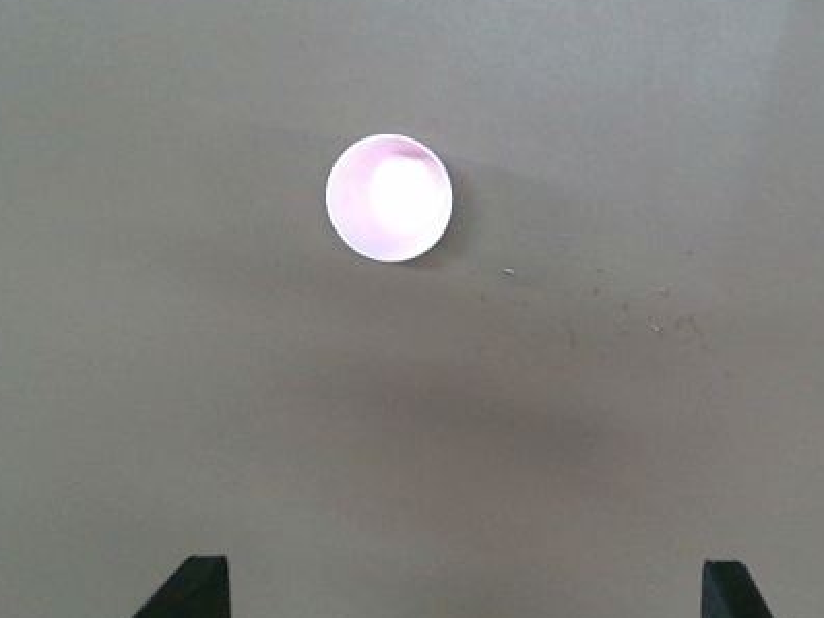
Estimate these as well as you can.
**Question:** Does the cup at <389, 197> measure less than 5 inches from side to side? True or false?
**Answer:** true

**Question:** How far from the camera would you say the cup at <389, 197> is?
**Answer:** I'd say 55.6 centimeters.

